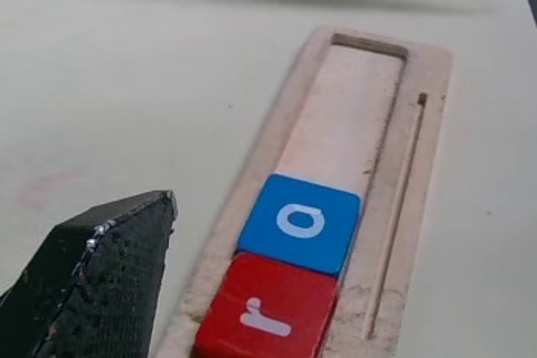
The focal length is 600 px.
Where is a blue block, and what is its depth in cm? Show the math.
Pixel: (303, 221)
Edges: (253, 210), (351, 237)
Span in pixels = sqrt((351 - 253)^2 + (237 - 210)^2) = 102 px
Real span: about 3.1 cm
Distance = focal length * real span / span in pixels = 600 * 3.1 / 102 = 18.2 cm
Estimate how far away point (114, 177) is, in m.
0.198
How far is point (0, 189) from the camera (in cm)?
19.2
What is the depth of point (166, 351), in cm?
15.6
